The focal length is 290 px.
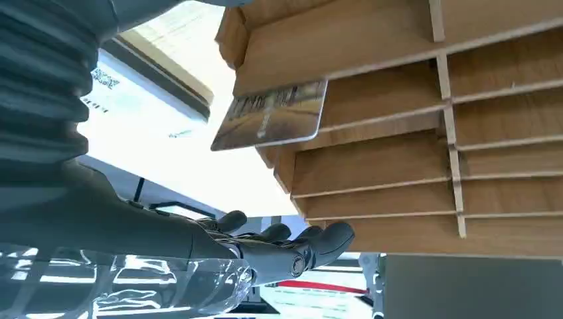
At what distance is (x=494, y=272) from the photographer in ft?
0.805

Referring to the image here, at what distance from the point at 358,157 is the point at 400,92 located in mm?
57

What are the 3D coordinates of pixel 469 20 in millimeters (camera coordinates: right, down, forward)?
(70, -53, 107)

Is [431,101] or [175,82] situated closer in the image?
[431,101]

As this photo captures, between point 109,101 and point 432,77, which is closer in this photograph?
point 432,77

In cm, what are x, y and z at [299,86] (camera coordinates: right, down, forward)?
(0.8, -3.6, 13.7)

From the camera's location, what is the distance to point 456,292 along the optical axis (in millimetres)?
252

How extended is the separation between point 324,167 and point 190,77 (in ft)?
0.516

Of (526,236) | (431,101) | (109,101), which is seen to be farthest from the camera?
(109,101)

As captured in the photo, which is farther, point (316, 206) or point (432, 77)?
point (316, 206)

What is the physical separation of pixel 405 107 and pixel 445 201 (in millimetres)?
73

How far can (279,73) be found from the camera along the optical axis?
5.64 inches

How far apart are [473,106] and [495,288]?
188 mm

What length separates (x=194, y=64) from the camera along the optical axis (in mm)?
250

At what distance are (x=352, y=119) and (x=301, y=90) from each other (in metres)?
0.032

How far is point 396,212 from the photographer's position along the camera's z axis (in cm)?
18.3

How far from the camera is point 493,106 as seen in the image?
137mm

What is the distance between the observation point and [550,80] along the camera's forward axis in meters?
0.108

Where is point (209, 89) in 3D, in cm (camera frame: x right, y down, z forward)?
(-7.1, -7.1, 28.0)

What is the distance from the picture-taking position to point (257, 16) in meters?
0.170

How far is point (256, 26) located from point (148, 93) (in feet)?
0.411

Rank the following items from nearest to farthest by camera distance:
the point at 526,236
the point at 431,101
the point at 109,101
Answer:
the point at 431,101, the point at 526,236, the point at 109,101

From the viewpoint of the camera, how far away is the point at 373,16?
0.132 metres
